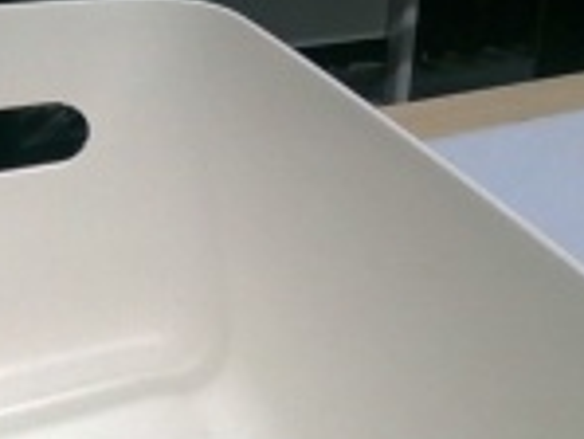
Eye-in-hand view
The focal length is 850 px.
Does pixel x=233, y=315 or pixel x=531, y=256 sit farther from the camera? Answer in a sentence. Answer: Pixel x=233, y=315 is farther.
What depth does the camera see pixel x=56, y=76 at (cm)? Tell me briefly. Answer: Around 29.5 cm.
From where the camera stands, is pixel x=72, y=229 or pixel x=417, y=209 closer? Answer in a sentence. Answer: Pixel x=417, y=209 is nearer the lens.
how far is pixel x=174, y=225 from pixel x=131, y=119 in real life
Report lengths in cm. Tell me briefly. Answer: Approximately 4.7 cm.
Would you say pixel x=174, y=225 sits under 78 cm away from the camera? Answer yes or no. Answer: yes
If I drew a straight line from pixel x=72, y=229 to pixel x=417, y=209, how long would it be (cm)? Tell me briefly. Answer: Somewhere around 16.4 cm.
